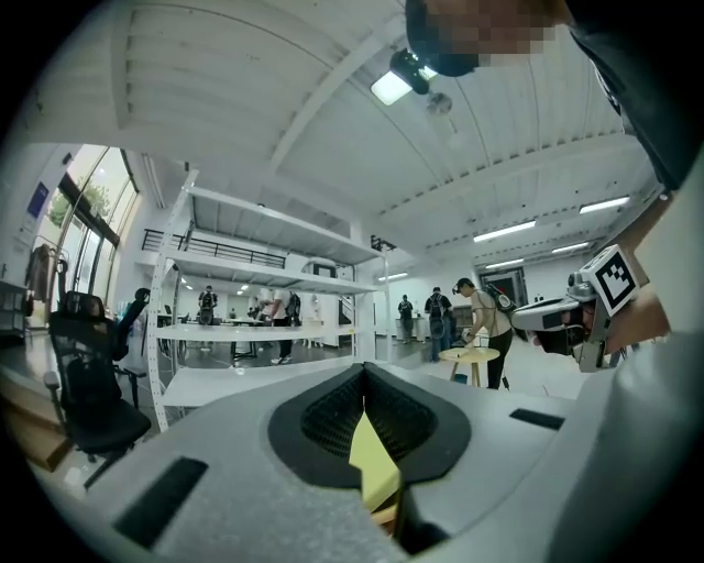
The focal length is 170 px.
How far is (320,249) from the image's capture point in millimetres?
1730

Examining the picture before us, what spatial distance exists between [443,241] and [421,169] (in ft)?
7.998

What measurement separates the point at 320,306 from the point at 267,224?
347.6cm

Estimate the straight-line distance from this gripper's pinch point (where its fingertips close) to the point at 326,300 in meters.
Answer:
4.401

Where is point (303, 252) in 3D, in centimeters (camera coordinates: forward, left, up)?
(180.6, 62.4, 34.1)

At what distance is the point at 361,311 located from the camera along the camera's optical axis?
2.210m

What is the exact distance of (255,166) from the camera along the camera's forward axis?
1.458 metres

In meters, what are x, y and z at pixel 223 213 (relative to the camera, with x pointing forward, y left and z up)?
(0.990, 1.001, 0.512)

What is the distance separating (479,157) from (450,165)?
374mm

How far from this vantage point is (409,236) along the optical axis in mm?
3635

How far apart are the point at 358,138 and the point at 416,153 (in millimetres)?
685

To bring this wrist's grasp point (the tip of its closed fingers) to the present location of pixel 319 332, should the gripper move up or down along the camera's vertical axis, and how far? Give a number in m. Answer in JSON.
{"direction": "down", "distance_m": 0.322}

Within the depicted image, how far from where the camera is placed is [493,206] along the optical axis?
2317 mm

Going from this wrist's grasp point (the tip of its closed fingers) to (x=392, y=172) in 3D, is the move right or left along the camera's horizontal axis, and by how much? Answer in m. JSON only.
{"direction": "right", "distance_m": 0.421}

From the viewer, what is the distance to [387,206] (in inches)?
102.60

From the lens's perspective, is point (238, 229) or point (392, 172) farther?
point (392, 172)

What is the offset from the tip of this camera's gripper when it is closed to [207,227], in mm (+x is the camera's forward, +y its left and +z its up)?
(1006, 1321, 537)

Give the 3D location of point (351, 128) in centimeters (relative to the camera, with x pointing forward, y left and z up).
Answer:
(129.6, 7.1, 152.8)

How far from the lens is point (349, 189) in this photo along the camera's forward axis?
7.268ft

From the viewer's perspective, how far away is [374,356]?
2213mm

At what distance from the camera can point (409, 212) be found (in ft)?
7.954

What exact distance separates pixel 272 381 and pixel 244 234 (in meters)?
1.280

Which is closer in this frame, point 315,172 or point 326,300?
point 315,172

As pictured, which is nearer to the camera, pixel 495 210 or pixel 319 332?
pixel 319 332

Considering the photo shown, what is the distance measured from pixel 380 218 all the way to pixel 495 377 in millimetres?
2882

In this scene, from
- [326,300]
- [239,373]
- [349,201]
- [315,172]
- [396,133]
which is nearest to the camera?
[239,373]

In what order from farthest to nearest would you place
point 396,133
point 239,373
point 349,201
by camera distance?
point 349,201 → point 396,133 → point 239,373
